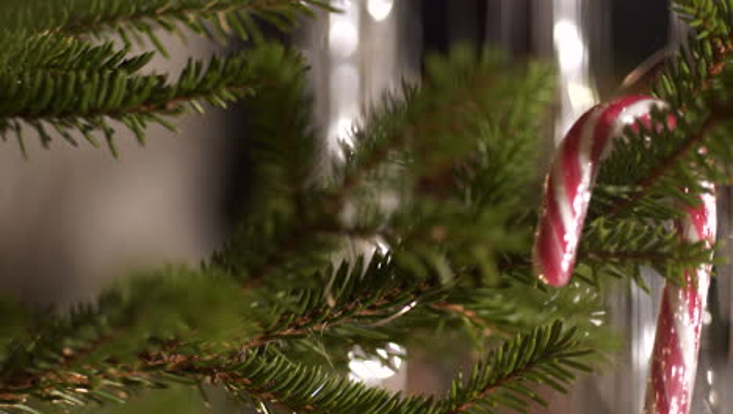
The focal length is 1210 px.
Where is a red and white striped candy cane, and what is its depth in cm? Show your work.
Location: (578, 182)
Opposite edges: (538, 275), (617, 99)
Apparent size = sqrt((617 - 538)^2 + (275 - 99)^2) = 193 px
Actual size: about 4.7 cm
Depth = focal length * actual size / apparent size = 1210 * 4.7 / 193 = 29.5 cm
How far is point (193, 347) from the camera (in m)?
0.282
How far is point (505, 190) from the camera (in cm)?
26.5
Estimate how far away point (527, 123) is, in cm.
26.9
